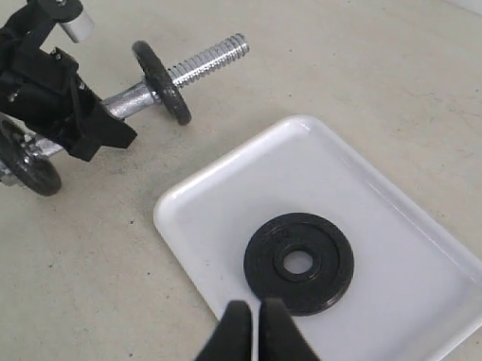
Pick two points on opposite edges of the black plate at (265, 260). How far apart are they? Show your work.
Real size ≈ 9.0 cm
Edge pixels: (251, 239), (348, 286)
Size in pixels = √((348 − 251)² + (286 − 239)²) = 108 px
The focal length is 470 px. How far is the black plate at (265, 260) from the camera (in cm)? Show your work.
Depth = focal length × real size / size in pixels = 470 × 9.0 / 108 = 39.2 cm
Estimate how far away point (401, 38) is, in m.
0.55
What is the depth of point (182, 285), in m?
0.40
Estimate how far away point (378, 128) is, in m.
0.47
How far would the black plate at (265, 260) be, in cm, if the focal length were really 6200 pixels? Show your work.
Depth = focal length × real size / size in pixels = 6200 × 9.0 / 108 = 516.7 cm
